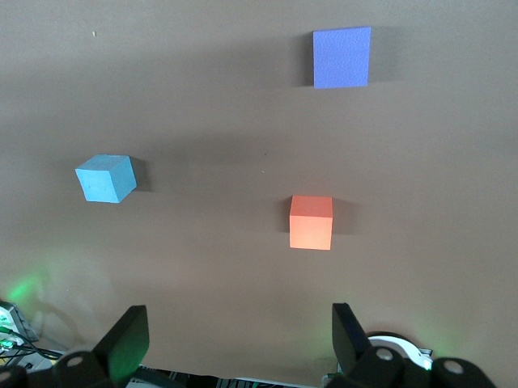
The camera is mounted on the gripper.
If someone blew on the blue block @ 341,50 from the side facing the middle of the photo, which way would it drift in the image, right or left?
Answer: right
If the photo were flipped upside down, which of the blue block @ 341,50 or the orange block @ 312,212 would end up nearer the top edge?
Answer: the orange block
